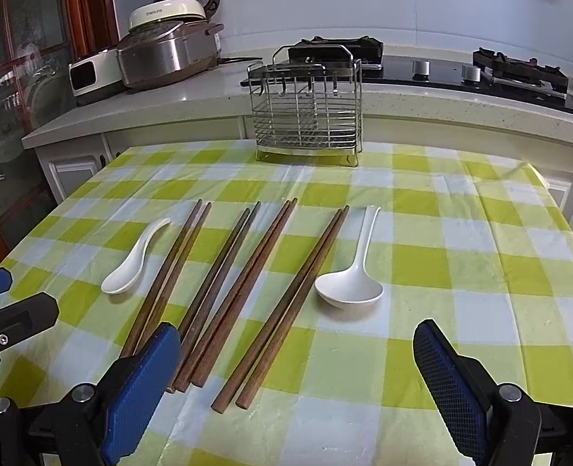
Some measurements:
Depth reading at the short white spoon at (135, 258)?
Approximately 12.8 inches
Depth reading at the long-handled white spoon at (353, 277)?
Approximately 10.9 inches
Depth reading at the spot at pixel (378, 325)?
Approximately 9.5 inches
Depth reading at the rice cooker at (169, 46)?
Approximately 28.6 inches
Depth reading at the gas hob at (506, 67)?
Approximately 20.6 inches
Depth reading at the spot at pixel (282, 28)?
Approximately 37.3 inches
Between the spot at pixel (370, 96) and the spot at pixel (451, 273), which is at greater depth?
The spot at pixel (370, 96)
